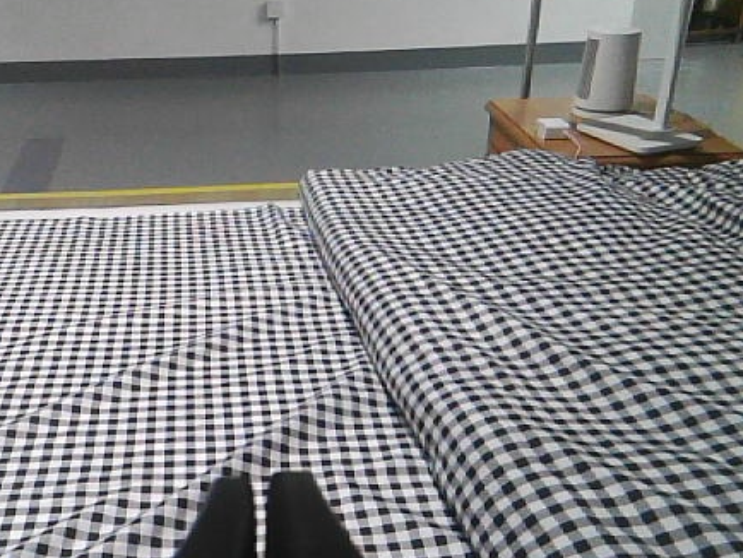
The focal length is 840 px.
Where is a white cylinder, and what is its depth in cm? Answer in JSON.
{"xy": [610, 67], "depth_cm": 190.4}
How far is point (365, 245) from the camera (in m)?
1.16
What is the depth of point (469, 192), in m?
1.30
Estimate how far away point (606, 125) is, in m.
1.84
